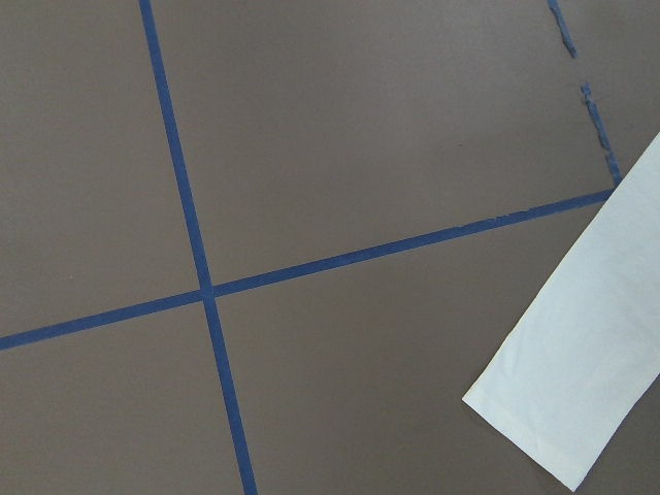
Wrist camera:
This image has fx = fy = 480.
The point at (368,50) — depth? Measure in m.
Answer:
0.463 m.
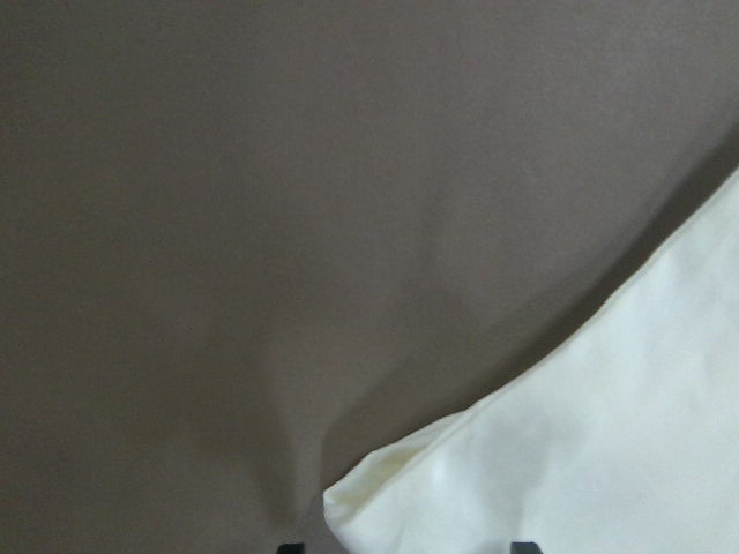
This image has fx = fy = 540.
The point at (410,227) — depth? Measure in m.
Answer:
0.167 m.
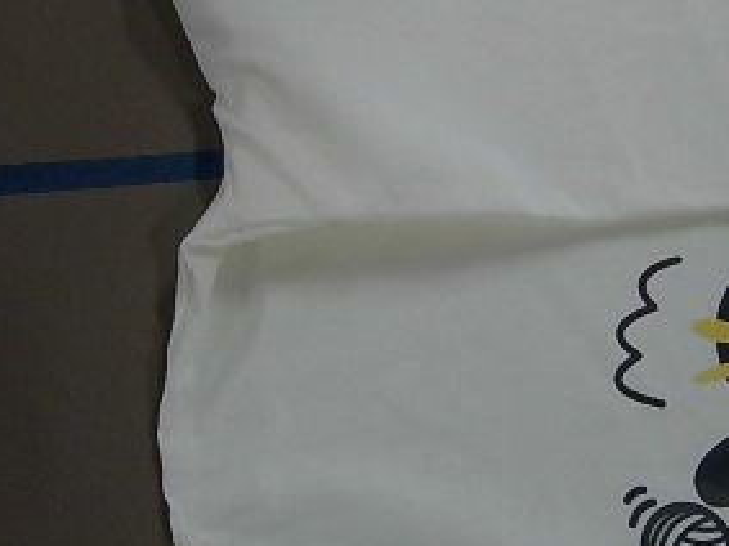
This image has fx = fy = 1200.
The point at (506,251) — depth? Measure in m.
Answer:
0.398 m.
